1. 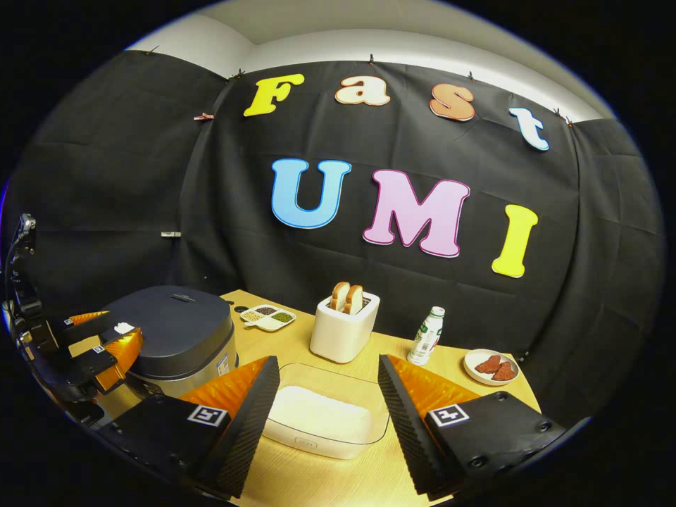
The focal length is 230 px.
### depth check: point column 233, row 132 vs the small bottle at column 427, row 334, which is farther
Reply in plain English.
I'd go with point column 233, row 132.

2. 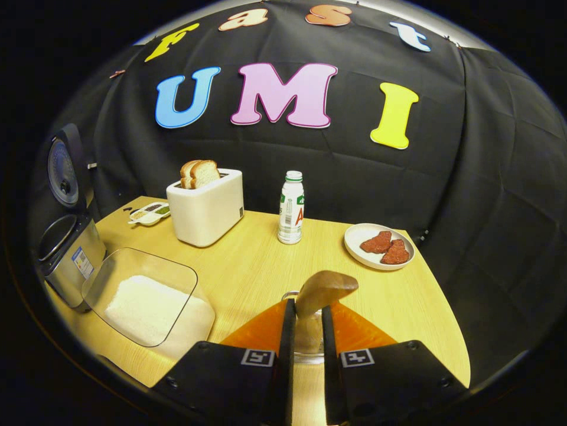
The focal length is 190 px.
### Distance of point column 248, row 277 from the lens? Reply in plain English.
Its depth is about 38.1 cm.

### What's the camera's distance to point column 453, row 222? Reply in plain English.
Estimated at 56.3 cm.

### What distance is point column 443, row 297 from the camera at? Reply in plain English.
Around 27.5 cm.

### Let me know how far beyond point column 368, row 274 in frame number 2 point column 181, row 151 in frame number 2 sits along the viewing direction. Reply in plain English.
Just about 28.2 cm.

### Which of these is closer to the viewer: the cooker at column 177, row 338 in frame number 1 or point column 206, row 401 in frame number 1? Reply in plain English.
The closer one is point column 206, row 401 in frame number 1.

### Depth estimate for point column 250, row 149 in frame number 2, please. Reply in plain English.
About 64.6 cm from the camera.

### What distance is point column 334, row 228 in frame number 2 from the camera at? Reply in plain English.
It's 59.0 cm away.

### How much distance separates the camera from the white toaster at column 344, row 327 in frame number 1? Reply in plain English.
Around 52.0 cm.

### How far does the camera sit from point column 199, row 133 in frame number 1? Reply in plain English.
Close to 78.2 cm.

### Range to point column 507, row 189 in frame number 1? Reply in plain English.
I'd say 66.4 cm.

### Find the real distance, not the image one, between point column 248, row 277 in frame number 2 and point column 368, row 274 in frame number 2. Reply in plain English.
Around 27.0 cm.

